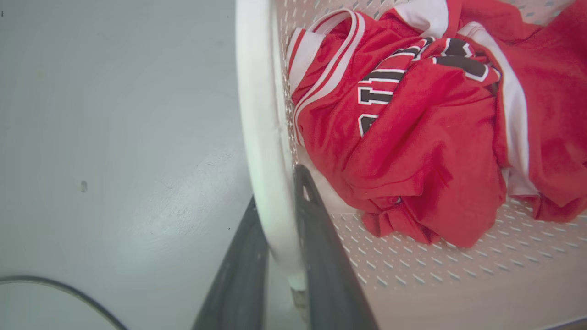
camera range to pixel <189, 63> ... 9.6 in
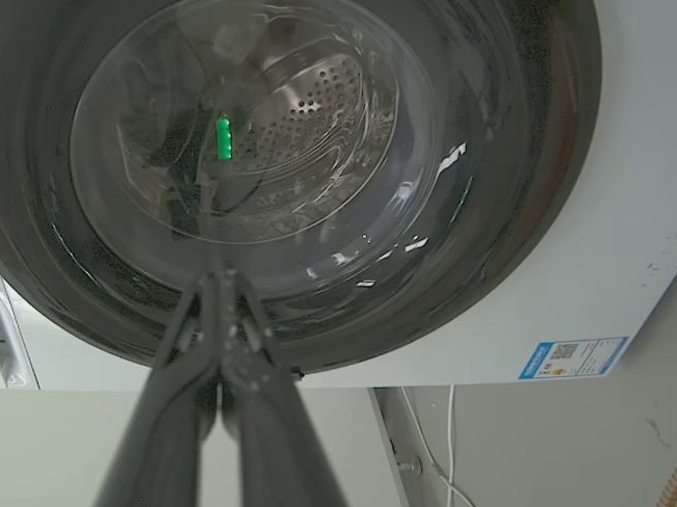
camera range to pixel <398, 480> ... 57.0 in
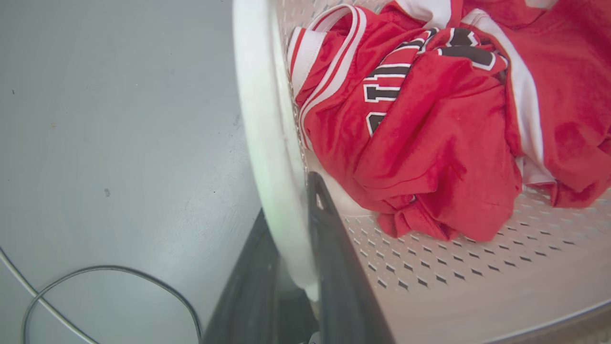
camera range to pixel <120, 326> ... 10.5 in
